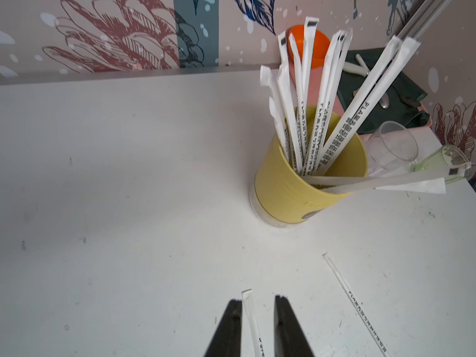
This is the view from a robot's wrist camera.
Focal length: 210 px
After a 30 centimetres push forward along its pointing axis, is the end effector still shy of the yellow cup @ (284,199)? No
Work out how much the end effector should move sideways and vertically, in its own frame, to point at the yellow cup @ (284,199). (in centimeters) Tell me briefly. Shift 3 centimetres right and 5 centimetres down.
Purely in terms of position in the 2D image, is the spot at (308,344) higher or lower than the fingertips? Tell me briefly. The spot at (308,344) is lower in the 2D image.
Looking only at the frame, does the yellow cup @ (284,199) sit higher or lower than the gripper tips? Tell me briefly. The yellow cup @ (284,199) is higher in the frame.
